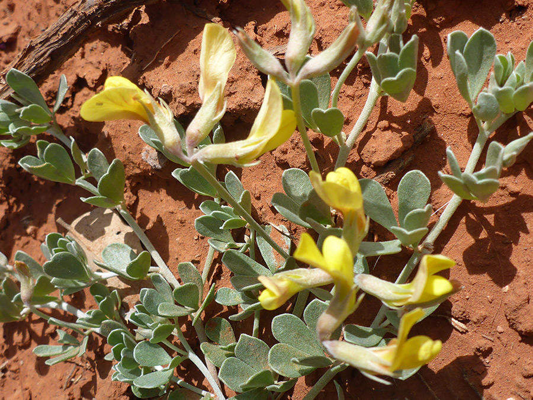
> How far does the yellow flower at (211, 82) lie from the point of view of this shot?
4.1 inches.
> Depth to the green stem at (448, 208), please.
4.3 inches.
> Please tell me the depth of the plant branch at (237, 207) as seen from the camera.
4.1 inches.
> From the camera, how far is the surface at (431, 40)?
4.8 inches.
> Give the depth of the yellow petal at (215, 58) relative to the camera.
4.0 inches.
